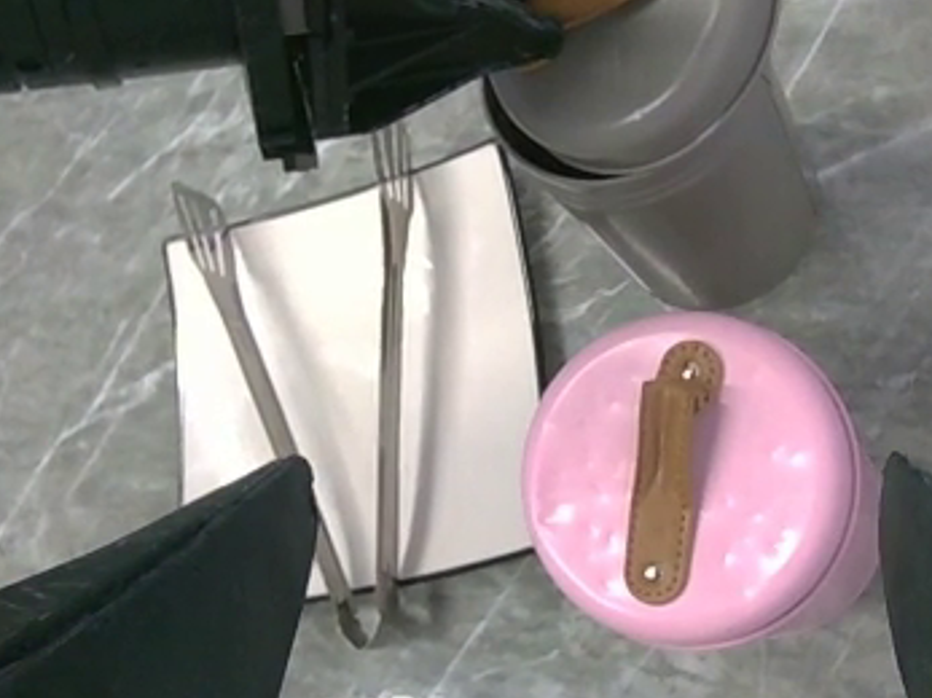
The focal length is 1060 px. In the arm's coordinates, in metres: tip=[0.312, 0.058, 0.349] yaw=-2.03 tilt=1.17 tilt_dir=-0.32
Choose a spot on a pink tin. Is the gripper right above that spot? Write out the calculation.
Pink tin: pixel (782, 487)
Where the gripper would land: (808, 572)
Offset right in the picture ≈ -0.006 m
Offset up in the picture ≈ 0.025 m
Picture right, in the arm's axes = (cos(yaw), sin(yaw)) = (cos(-2.03), sin(-2.03)) = (-0.443, -0.896)
Picture up, in the arm's axes = (-sin(yaw), cos(yaw)) = (0.896, -0.443)
Move = offset right × picture right + offset up × picture up = -0.006 × (-0.443, -0.896) + 0.025 × (0.896, -0.443) = (0.025, -0.006) m
Goal = tip + move = (0.312, 0.058) + (0.025, -0.006) = (0.337, 0.052) m
Distance to move = √(0.025² + (-0.006)²) = 0.026 m
Lined up (within 0.02 m)? 0.026 ≥ 0.02, so no
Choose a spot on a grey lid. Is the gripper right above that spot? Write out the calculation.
Grey lid: pixel (645, 76)
Where the gripper would land: (808, 572)
Offset right in the picture ≈ -0.044 m
Offset up in the picture ≈ 0.162 m
Picture right, in the arm's axes = (cos(yaw), sin(yaw)) = (cos(-2.03), sin(-2.03)) = (-0.443, -0.896)
Picture up, in the arm's axes = (-sin(yaw), cos(yaw)) = (0.896, -0.443)
Move = offset right × picture right + offset up × picture up = -0.044 × (-0.443, -0.896) + 0.162 × (0.896, -0.443) = (0.165, -0.032) m
Goal = tip + move = (0.312, 0.058) + (0.165, -0.032) = (0.477, 0.026) m
Distance to move = √(0.165² + (-0.032)²) = 0.168 m
Lined up (within 0.02 m)? 0.168 ≥ 0.02, so no
